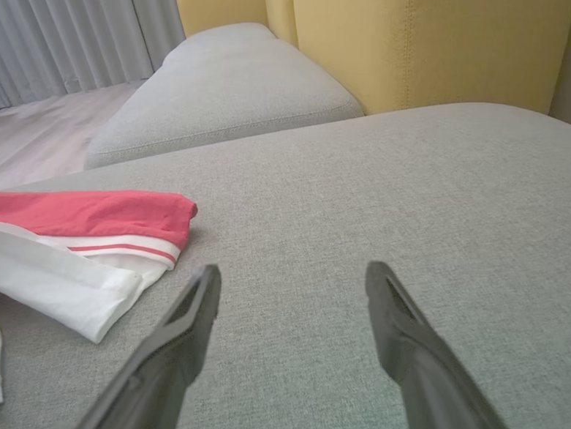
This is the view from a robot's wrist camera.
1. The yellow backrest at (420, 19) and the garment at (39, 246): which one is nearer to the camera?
the garment
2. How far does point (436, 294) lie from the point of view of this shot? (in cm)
20 cm
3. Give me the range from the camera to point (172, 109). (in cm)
75 cm
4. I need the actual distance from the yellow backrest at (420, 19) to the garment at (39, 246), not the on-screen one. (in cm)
60 cm
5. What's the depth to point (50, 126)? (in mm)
2551 mm
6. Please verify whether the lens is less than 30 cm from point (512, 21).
no
